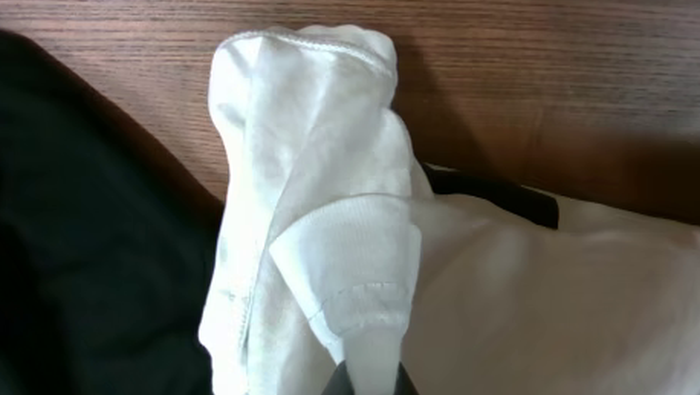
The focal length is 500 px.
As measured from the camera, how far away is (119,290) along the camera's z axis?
26.0cm

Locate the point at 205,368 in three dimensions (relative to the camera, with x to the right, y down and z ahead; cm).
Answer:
(-7.9, 9.4, 27.4)

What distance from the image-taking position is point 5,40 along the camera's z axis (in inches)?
8.47

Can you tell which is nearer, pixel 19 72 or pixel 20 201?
pixel 19 72

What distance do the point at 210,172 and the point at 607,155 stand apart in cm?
19.6

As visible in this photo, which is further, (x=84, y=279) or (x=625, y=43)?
(x=84, y=279)

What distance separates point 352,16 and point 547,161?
118 mm

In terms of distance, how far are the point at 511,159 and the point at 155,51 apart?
17.2 cm

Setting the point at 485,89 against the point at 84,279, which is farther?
the point at 84,279

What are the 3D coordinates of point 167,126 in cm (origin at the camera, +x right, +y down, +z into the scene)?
(-8.4, -3.3, 23.4)

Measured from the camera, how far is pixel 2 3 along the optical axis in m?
0.21

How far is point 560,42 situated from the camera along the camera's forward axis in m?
0.22

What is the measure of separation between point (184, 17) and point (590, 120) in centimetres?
19.3

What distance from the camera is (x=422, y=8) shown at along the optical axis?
0.22 m

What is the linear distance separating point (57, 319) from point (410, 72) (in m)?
0.22

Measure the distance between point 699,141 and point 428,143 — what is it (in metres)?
0.14

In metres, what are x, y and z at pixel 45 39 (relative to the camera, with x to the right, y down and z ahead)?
(-0.131, -0.068, 0.219)

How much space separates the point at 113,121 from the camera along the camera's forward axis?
0.23 meters

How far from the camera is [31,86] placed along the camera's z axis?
219 mm

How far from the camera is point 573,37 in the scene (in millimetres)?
221

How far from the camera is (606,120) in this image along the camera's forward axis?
235 millimetres
